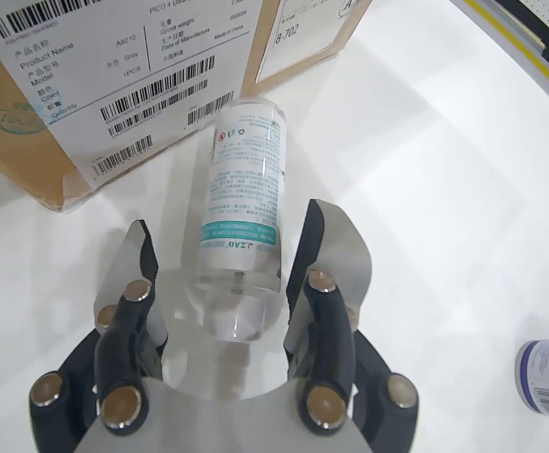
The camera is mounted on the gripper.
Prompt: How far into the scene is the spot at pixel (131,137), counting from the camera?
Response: About 12.2cm

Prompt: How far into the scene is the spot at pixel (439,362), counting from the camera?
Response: About 17.0cm

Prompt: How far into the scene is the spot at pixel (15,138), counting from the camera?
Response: About 7.9cm

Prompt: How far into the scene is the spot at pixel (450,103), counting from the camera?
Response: About 23.4cm

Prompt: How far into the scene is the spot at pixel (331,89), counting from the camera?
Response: About 20.3cm

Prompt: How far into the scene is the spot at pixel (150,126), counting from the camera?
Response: About 12.5cm

